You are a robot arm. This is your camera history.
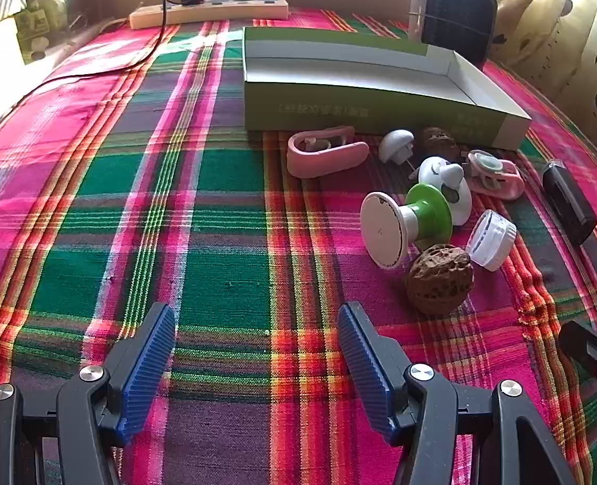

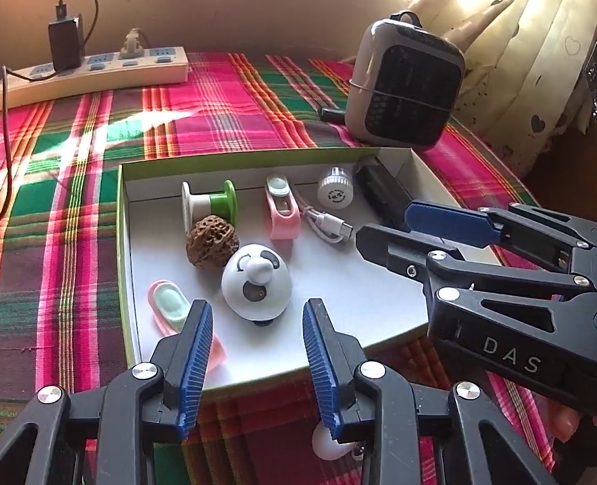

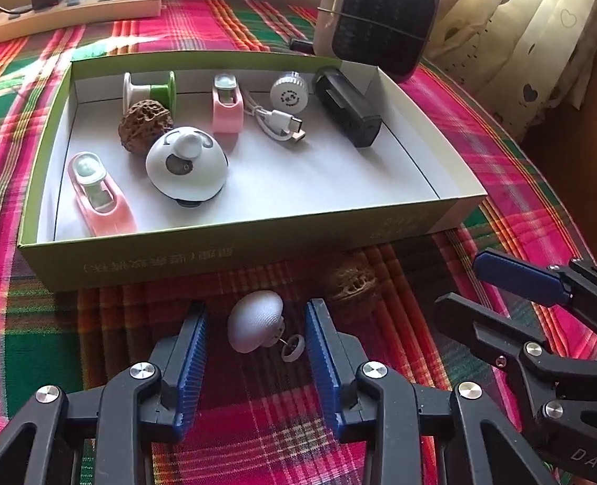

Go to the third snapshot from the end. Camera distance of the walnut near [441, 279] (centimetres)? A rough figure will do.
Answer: 12 centimetres.
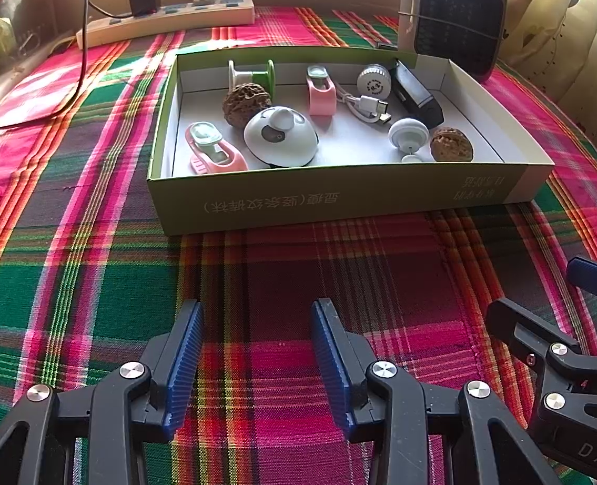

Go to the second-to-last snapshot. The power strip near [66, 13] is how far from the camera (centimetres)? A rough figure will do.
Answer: 23 centimetres.
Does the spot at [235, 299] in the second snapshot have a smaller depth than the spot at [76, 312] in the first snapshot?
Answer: No.
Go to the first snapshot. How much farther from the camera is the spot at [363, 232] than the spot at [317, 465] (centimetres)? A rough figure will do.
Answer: 6 centimetres.
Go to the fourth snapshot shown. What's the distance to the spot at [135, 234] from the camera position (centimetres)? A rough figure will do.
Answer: 14 centimetres.
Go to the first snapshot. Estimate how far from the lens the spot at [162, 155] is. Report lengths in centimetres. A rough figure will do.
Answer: 18 centimetres.
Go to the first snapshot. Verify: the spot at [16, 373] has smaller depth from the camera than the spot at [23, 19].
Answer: Yes.
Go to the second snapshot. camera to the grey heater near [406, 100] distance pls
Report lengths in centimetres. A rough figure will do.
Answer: 28 centimetres.
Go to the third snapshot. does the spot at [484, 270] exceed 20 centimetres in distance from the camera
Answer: No.
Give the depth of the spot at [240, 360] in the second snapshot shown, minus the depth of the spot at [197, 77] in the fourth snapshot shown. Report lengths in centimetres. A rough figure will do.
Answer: -6 centimetres.
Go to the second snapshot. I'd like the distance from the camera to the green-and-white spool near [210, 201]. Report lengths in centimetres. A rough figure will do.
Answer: 19 centimetres.
